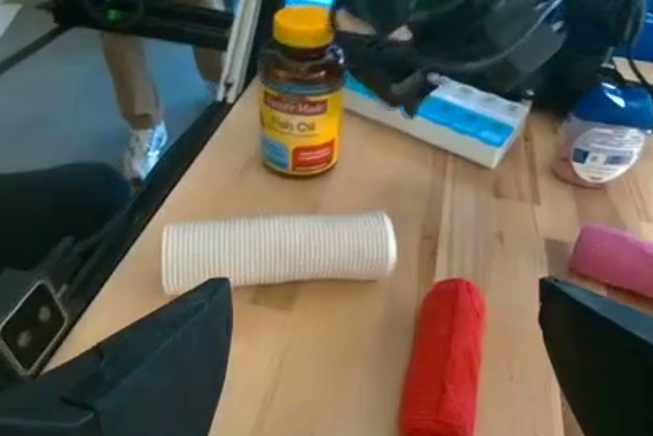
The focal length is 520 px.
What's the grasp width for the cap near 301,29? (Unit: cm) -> 4.3 cm
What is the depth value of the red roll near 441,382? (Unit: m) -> 0.288 m
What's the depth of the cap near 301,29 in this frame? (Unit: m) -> 0.393 m
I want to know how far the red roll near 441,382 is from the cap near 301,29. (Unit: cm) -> 26.9 cm
